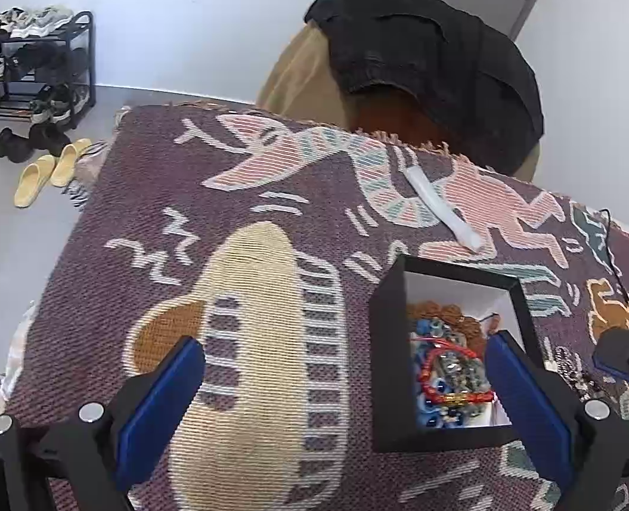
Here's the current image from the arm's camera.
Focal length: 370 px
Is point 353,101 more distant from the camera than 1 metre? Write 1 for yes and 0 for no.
0
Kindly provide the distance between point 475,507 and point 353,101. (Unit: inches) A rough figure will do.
Around 20 inches, point to point.
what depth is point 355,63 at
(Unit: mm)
Depth: 448 millimetres.
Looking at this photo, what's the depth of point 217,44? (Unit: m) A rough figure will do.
Around 1.37 metres.
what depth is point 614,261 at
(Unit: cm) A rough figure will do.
I'd estimate 43 centimetres.
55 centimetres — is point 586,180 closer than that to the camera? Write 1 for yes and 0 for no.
0
